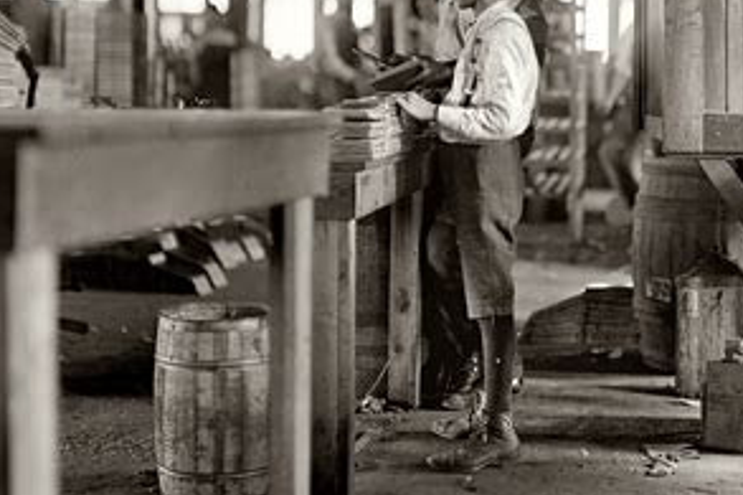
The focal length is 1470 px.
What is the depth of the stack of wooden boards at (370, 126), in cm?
495.3
